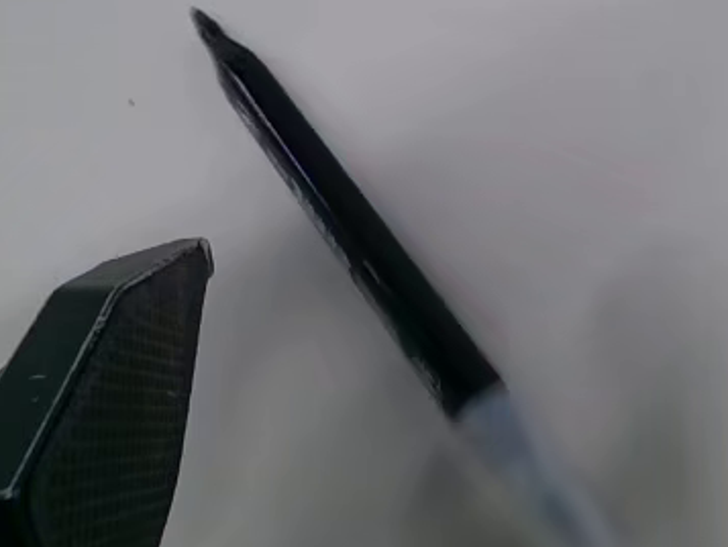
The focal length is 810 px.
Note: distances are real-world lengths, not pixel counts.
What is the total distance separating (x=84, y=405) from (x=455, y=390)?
3.15 inches

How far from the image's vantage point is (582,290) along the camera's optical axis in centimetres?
15.7

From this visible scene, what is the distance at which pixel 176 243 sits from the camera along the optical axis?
10.3 cm

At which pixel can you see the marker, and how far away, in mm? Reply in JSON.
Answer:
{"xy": [341, 217], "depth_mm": 150}

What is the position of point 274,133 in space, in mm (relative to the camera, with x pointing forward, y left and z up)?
(161, 18, 28)

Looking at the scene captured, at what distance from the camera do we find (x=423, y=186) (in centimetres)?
16.8

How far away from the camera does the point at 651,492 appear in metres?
0.135

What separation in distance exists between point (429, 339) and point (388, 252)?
19 mm

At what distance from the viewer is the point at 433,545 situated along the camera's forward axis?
12.8cm

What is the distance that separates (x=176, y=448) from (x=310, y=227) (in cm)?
7.2

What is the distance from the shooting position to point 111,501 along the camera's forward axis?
72 millimetres

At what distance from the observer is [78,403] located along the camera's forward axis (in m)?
0.067

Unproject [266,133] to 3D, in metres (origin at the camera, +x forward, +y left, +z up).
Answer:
(0.161, 0.020, 0.028)

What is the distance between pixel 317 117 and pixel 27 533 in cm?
12.6

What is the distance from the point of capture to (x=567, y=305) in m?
0.155
